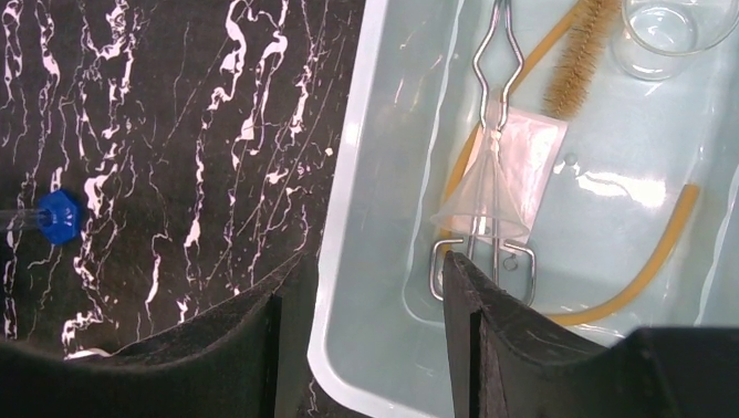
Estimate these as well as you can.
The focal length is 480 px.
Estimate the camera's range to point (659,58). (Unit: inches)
11.7in

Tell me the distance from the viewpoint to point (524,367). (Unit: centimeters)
5.6cm

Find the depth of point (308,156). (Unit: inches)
15.8in

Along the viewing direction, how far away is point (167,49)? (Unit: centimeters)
44.9cm

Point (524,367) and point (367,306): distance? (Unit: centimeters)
21.6cm

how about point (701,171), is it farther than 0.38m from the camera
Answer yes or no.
no

